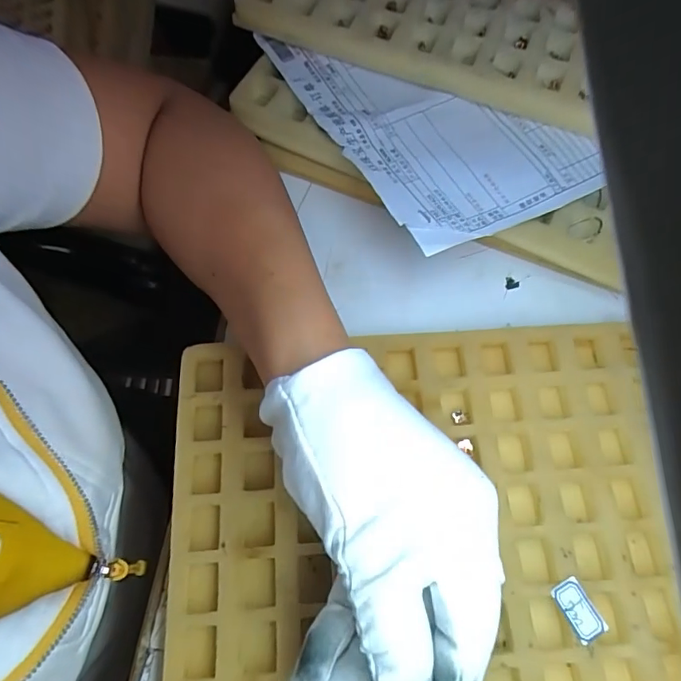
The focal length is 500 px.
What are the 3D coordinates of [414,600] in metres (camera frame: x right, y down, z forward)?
(0.023, 0.082, 0.155)

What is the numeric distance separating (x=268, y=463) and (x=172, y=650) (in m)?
0.089

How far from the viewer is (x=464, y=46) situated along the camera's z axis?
297 millimetres

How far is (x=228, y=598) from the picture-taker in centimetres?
21.7

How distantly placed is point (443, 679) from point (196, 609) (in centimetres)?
11.8

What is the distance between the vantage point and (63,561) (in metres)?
0.214

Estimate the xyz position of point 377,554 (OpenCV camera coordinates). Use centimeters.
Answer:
(1.2, 6.7, 15.4)

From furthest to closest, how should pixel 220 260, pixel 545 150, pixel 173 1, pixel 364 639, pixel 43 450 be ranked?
pixel 173 1, pixel 545 150, pixel 220 260, pixel 43 450, pixel 364 639

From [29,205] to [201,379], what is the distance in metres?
0.116

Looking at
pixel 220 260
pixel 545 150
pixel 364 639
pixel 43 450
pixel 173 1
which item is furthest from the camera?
pixel 173 1

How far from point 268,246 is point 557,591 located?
0.198 m

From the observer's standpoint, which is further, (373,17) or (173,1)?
(173,1)

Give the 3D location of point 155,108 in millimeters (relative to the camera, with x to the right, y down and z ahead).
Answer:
(-100, -126, 275)

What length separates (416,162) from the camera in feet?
0.916

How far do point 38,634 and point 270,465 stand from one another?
112 mm

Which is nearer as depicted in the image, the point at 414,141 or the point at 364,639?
the point at 364,639

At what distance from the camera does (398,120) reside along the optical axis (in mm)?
290

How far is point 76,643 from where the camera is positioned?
218 millimetres

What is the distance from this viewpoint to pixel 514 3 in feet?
1.025

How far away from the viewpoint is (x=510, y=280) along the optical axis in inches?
11.72

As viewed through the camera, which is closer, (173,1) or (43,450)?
(43,450)

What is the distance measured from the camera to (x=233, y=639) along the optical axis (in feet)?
0.691
